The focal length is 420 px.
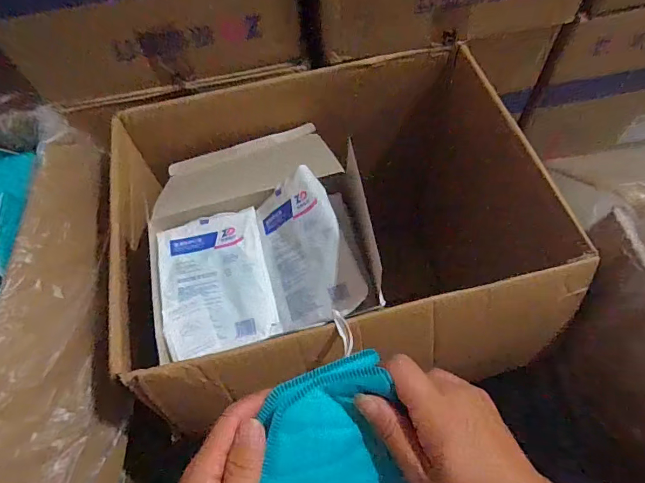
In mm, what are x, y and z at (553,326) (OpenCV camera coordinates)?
(296, 109, 538)

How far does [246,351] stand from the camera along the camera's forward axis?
45.2cm

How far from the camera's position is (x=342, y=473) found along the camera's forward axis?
257mm

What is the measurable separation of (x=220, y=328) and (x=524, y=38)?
0.667 meters

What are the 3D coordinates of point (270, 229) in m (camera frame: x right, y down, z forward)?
(-0.069, -0.016, 0.555)

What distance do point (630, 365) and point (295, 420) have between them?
42.7 cm

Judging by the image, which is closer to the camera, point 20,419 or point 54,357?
point 20,419

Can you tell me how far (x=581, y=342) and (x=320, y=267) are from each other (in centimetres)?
35.1

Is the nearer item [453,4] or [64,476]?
[64,476]

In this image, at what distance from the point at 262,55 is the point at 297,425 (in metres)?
0.570

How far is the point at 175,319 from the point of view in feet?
1.644

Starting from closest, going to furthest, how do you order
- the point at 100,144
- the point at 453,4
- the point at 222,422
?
the point at 222,422
the point at 453,4
the point at 100,144

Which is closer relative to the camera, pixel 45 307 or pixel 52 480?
pixel 52 480

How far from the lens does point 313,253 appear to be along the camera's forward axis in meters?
0.512

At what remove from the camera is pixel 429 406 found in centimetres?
23.6

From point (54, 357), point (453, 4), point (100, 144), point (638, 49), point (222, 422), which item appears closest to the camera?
point (222, 422)

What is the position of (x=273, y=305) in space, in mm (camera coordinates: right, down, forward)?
(-60, 79, 519)

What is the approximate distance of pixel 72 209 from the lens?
1.972ft

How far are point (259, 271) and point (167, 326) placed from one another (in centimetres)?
12.6

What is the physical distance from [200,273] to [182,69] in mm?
336

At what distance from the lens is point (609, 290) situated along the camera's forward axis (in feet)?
1.653

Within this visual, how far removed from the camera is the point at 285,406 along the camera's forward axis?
0.833 ft

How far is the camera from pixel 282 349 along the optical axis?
17.80 inches
